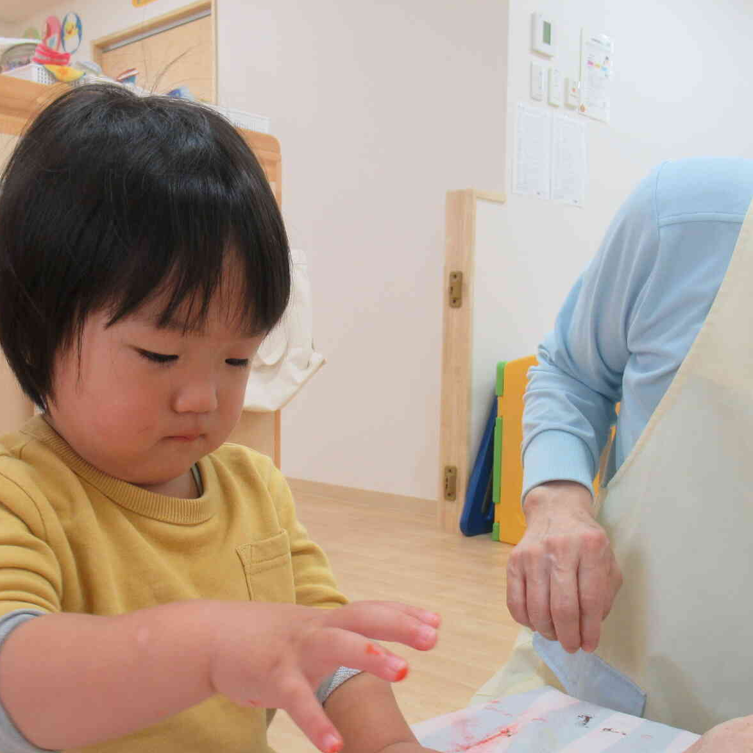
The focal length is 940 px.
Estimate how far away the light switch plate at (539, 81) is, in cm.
380.1
